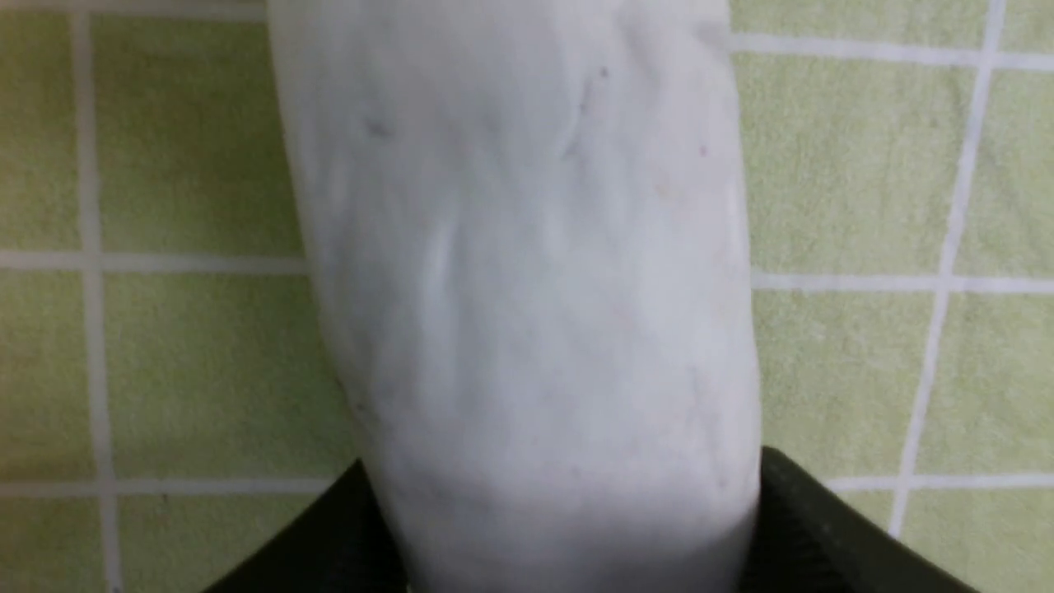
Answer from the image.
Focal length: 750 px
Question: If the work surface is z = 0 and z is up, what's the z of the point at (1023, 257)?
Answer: 0.000 m

